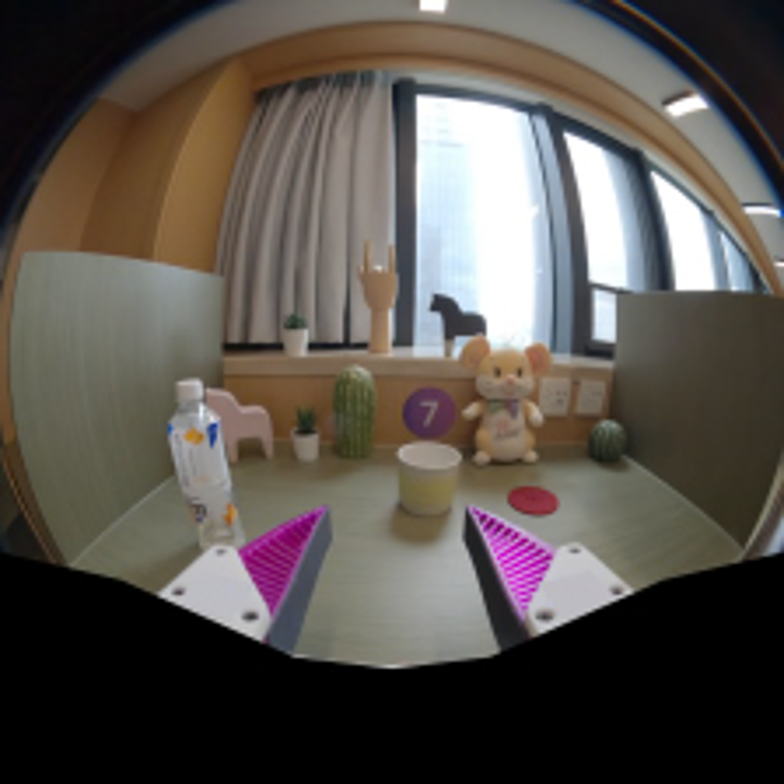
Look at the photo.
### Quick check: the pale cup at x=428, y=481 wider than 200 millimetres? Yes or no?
no

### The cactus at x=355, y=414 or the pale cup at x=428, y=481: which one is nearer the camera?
the pale cup

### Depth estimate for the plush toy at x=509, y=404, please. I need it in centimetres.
57.9 centimetres

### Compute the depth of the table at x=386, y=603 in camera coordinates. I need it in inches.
10.1 inches

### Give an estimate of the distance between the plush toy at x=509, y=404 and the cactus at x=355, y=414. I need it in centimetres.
30.4 centimetres

